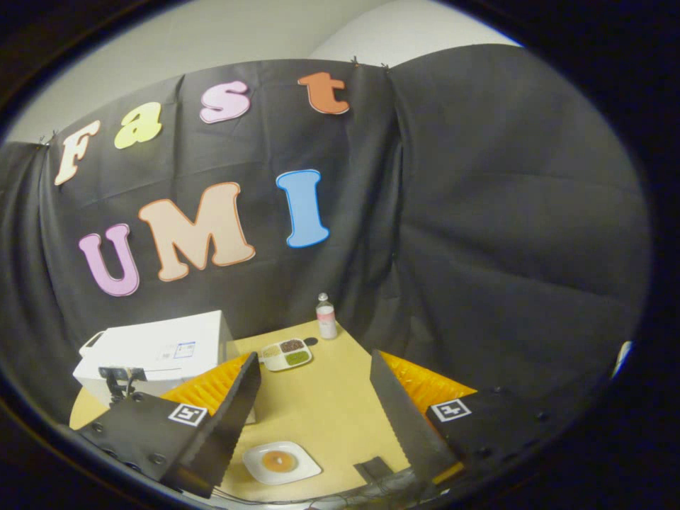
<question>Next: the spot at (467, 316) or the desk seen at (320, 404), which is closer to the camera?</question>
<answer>the desk seen at (320, 404)</answer>
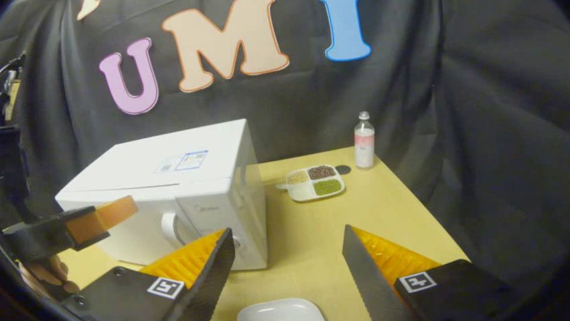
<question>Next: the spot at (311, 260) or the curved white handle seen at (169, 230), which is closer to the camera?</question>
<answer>the curved white handle seen at (169, 230)</answer>
